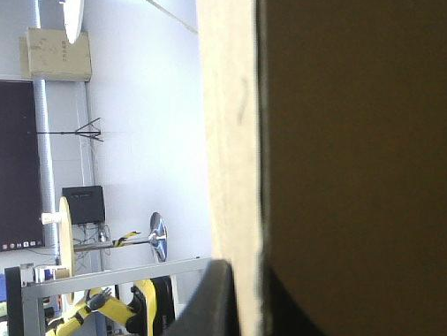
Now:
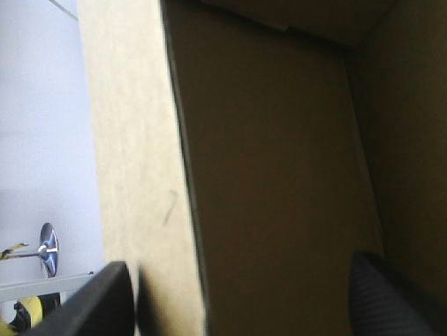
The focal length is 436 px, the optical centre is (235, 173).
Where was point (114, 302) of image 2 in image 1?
on the gripper
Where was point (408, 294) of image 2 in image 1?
on the gripper
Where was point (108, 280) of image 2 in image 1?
on the gripper
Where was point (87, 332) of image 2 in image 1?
on the gripper
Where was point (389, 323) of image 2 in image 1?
on the gripper
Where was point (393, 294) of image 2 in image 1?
on the gripper
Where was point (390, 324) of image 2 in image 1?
on the gripper
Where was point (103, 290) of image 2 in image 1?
on the gripper
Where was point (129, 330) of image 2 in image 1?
on the gripper
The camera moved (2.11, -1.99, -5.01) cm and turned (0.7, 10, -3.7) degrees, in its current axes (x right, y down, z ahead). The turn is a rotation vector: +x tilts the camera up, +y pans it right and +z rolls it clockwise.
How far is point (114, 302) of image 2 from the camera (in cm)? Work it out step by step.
Same point in image 1: it moves with the camera, so can't triangulate
Estimated depth ≈ 10.1 cm
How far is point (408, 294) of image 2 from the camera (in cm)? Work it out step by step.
Same point in image 1: it moves with the camera, so can't triangulate
Estimated depth ≈ 9.2 cm
